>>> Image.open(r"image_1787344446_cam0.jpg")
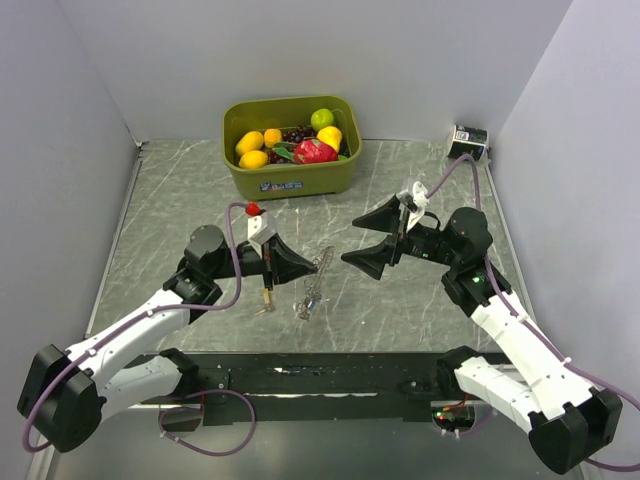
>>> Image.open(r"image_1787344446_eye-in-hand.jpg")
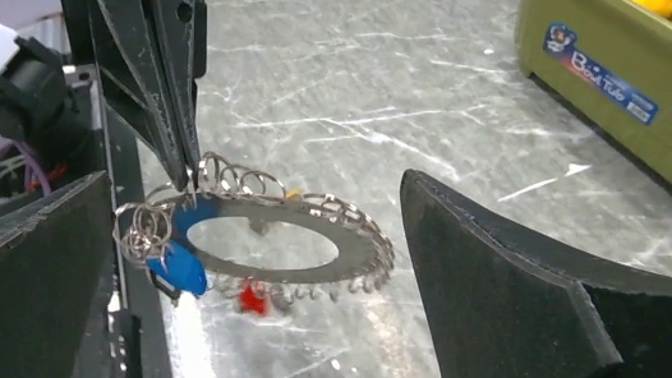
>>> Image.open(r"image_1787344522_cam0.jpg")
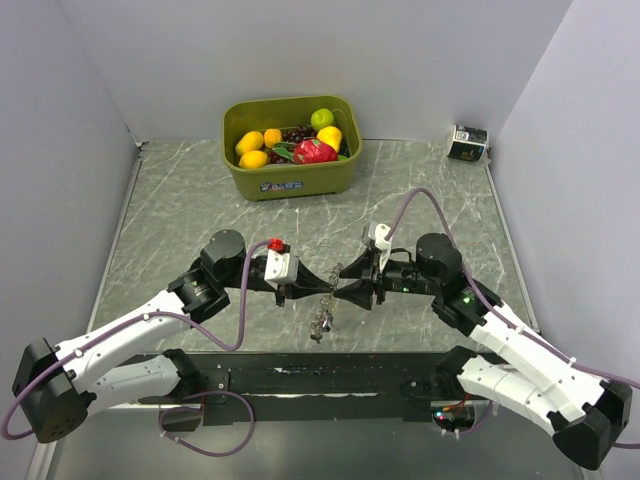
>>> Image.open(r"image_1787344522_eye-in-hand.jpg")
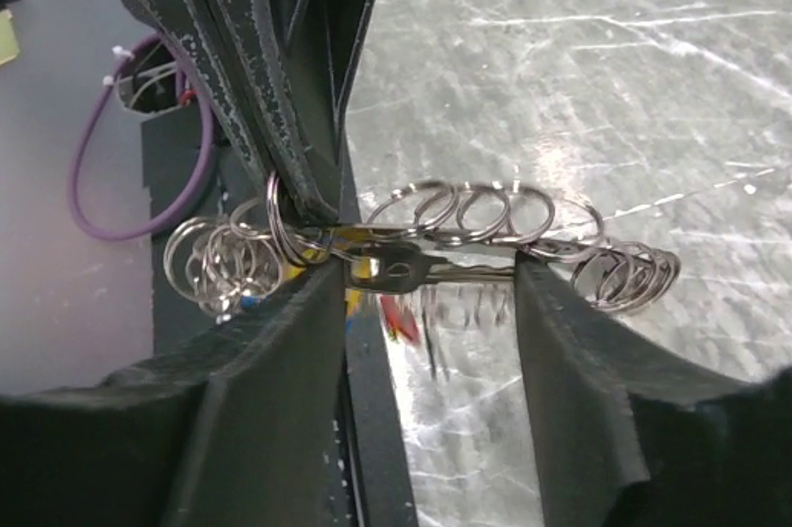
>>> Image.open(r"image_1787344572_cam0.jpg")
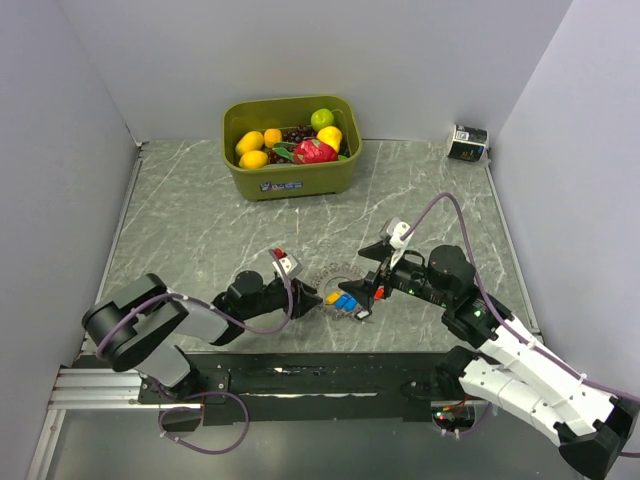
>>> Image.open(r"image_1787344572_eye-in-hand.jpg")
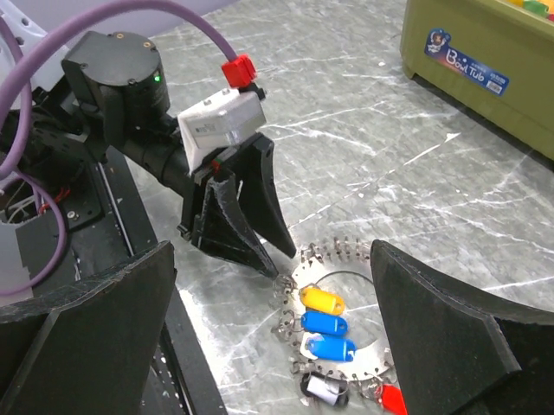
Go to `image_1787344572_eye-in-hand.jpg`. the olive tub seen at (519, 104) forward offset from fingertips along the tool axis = 26.9cm
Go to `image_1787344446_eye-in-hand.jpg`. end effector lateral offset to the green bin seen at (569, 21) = 27.0cm right
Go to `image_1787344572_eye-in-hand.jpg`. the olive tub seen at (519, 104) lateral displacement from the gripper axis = 28.3cm right
